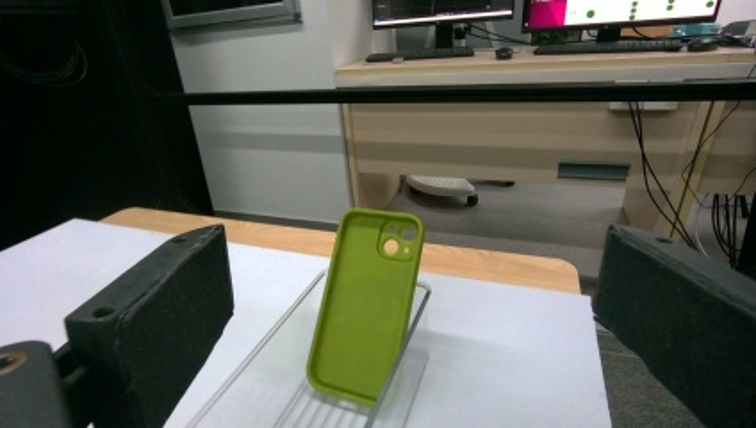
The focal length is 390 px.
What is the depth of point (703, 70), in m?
1.04
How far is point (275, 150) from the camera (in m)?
1.70
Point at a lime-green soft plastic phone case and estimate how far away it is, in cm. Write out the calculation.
Pixel: (366, 307)
Edge pixels: (345, 397), (387, 212)
Size in the image = √((387 − 345)² + (397 − 212)²) = 190 px
Actual size ≈ 15.1 cm
Depth = focal length × actual size ÷ size in the image = 390 × 15.1 ÷ 190 = 31.0 cm
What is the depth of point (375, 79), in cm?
138.6
